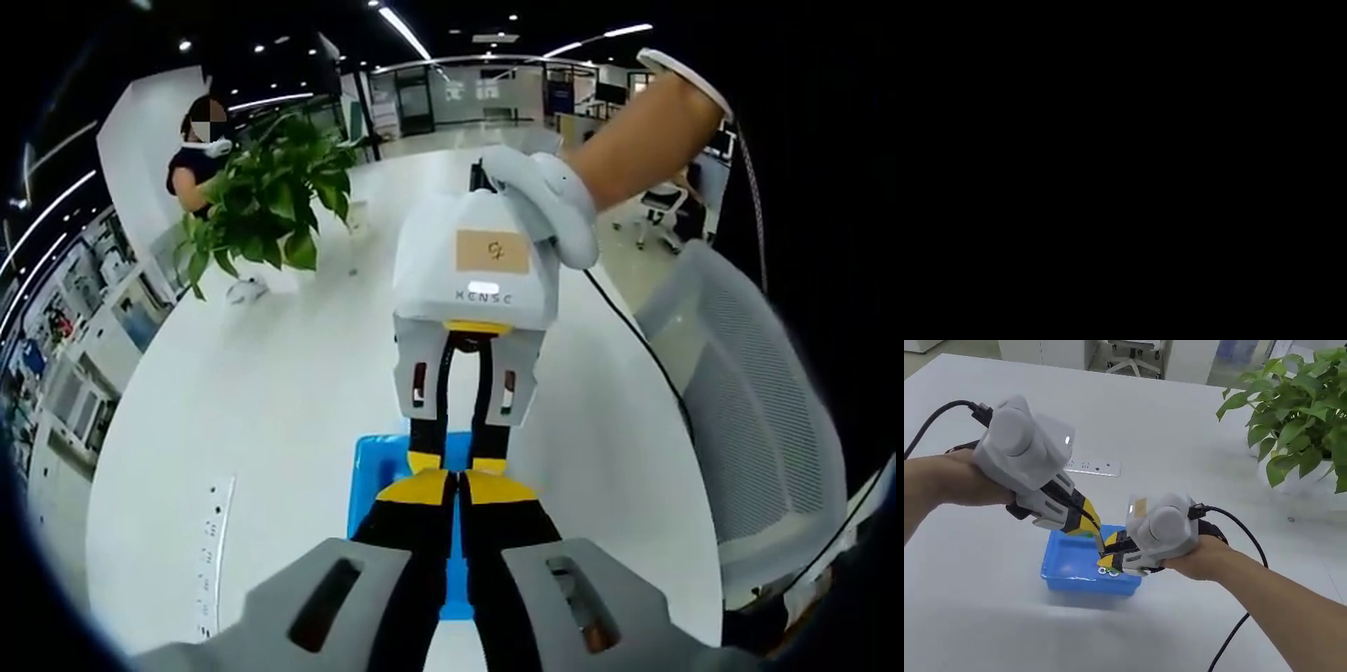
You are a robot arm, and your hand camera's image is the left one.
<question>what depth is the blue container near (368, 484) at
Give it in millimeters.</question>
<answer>It's about 250 mm away.</answer>
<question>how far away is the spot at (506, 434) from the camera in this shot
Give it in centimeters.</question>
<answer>About 17.0 cm from the camera.</answer>
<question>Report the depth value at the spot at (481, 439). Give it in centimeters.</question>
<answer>17.1 cm or so.</answer>
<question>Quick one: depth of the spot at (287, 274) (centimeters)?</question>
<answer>52.7 cm from the camera.</answer>
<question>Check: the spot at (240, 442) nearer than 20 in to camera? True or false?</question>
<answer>true</answer>
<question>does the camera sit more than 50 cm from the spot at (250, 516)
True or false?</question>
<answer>false</answer>
